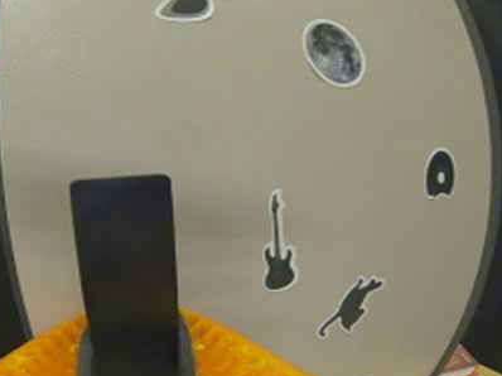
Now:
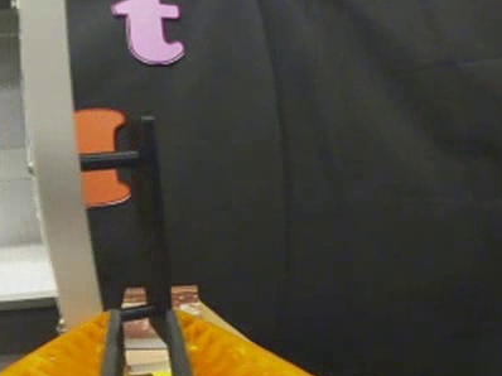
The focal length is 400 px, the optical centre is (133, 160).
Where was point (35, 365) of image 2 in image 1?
on the gripper
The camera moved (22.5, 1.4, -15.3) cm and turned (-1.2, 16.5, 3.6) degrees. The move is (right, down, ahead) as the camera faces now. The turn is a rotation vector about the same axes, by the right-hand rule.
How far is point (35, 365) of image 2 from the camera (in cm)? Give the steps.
Same point in image 1: it moves with the camera, so can't triangulate
Depth ~ 10.1 cm
